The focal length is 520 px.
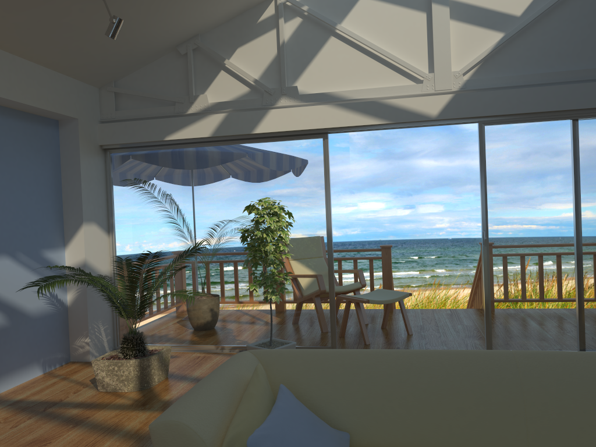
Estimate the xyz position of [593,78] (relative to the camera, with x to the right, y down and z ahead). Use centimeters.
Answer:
(235, -115, 410)

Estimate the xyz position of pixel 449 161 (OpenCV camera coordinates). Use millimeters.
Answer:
(3139, -1283, 10686)

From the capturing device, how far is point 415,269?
10.9m

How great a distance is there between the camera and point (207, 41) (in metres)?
4.80

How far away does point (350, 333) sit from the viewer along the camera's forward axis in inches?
212

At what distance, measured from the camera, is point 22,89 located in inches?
156

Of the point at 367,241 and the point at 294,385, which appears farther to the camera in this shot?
the point at 367,241

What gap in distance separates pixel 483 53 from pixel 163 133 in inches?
114

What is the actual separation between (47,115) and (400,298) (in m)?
3.64

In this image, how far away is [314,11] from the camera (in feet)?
14.9

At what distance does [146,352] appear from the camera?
402cm

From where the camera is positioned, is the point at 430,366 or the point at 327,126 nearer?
the point at 430,366

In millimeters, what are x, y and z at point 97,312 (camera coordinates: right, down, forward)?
(-1873, 829, 4821)

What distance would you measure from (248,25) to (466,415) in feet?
12.8

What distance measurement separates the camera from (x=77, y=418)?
3.33 metres

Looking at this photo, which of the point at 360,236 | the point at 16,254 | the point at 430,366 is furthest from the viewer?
the point at 360,236

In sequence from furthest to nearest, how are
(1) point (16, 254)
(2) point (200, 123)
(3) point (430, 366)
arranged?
(2) point (200, 123)
(1) point (16, 254)
(3) point (430, 366)

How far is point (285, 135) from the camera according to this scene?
4670mm

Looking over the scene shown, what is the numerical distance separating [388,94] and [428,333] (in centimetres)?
242

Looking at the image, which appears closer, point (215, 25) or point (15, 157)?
point (15, 157)

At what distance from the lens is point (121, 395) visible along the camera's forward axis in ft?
12.3

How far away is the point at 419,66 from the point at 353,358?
3043mm

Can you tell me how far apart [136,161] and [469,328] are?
376 centimetres
